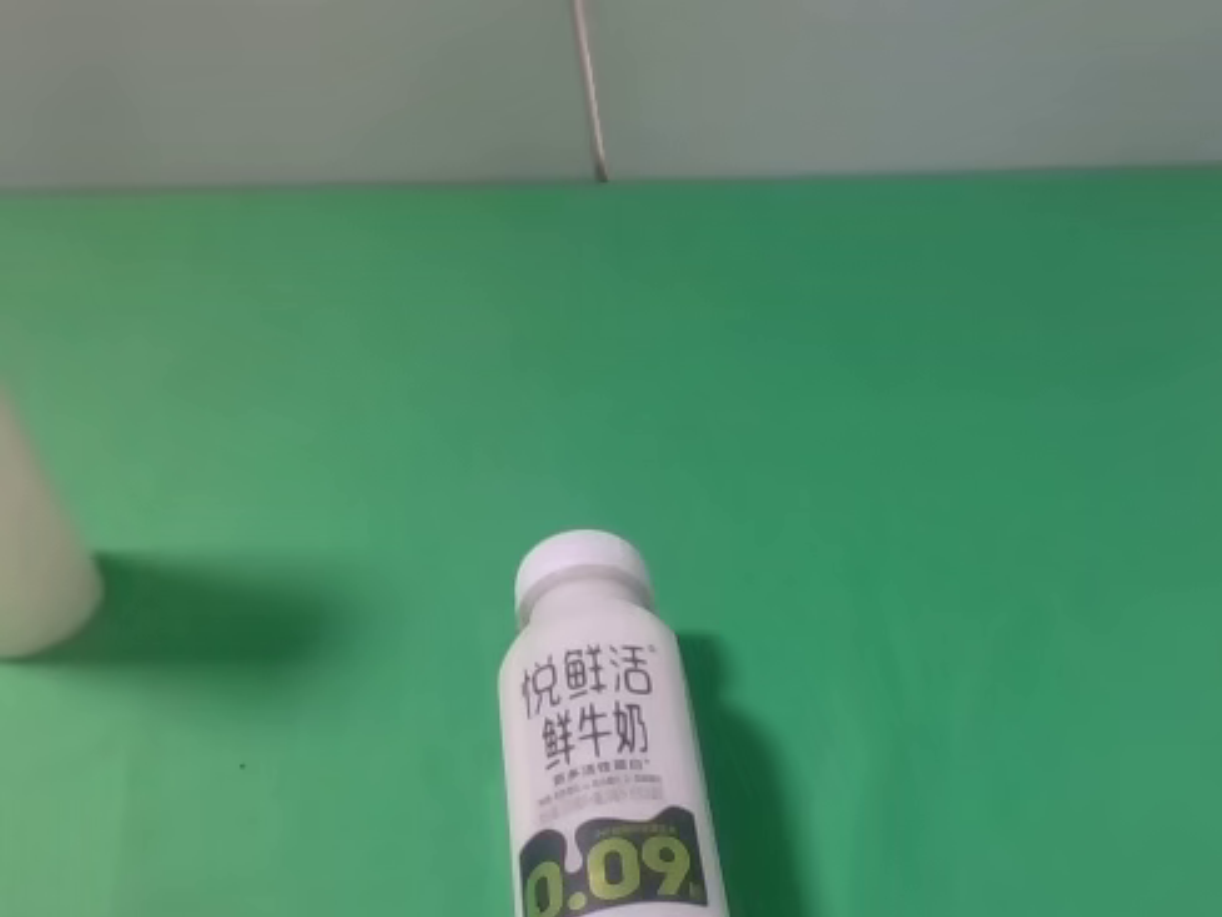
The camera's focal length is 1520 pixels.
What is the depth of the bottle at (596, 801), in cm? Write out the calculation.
Physical size ≈ 5.0 cm
Edge pixels: (508, 816), (705, 783)
Size in pixels = √((705 − 508)² + (816 − 783)²) = 200 px
Distance from the camera = focal length × physical size ÷ size in pixels = 1520 × 5.0 ÷ 200 = 38.0 cm
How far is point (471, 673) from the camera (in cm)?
47.9
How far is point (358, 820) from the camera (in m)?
0.44
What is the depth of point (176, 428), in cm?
56.0
